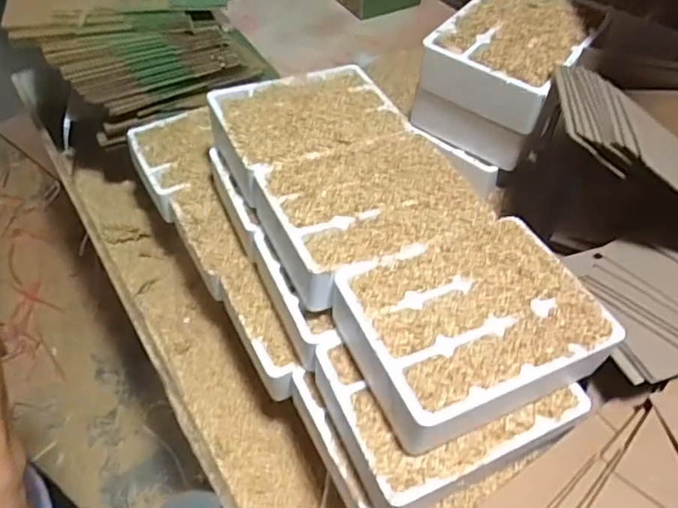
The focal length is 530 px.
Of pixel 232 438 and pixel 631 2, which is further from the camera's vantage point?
pixel 631 2

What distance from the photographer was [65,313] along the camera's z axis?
5.221 feet

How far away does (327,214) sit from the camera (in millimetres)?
608

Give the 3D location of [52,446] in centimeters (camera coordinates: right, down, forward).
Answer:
(-72.3, 48.8, 135.0)

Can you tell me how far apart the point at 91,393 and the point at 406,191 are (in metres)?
1.206

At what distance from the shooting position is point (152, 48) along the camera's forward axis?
2.869ft

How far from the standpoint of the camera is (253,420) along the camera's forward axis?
78.2 centimetres

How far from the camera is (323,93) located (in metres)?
0.757

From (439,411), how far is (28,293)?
5.093ft

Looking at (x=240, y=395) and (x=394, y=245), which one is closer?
(x=394, y=245)

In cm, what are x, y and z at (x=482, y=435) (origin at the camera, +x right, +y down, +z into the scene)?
(14.2, 17.9, 52.7)

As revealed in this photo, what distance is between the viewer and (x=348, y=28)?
1338mm

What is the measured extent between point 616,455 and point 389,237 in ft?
1.041

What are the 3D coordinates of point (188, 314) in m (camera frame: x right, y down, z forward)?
(-0.259, 0.104, 0.920)

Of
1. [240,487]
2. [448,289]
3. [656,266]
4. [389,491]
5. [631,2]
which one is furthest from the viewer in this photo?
[631,2]

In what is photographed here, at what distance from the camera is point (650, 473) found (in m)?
0.516

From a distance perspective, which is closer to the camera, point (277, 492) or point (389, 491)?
point (389, 491)

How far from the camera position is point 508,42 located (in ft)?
2.380

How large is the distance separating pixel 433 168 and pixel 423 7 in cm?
89.7

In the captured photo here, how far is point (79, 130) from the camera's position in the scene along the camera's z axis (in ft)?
3.666

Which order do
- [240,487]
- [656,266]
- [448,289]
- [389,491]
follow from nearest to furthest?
[389,491] < [448,289] < [656,266] < [240,487]

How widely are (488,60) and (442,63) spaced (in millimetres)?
66

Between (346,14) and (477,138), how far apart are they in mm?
758
